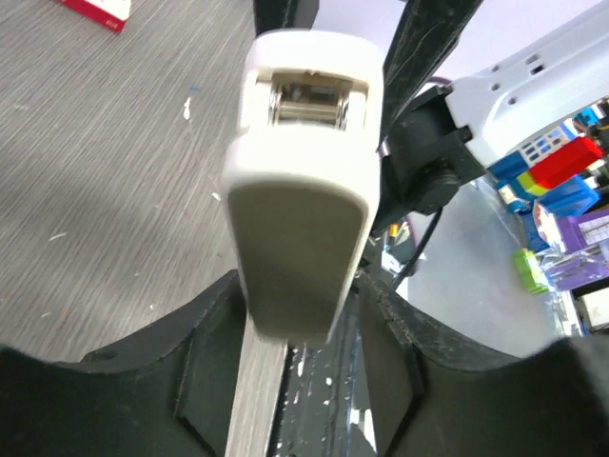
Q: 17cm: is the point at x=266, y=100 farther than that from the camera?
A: no
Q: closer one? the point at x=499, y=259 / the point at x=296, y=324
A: The point at x=296, y=324.
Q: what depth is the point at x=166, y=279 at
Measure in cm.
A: 28.1cm, roughly.
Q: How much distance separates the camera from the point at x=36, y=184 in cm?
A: The point at x=36, y=184 sits about 25.5cm away.
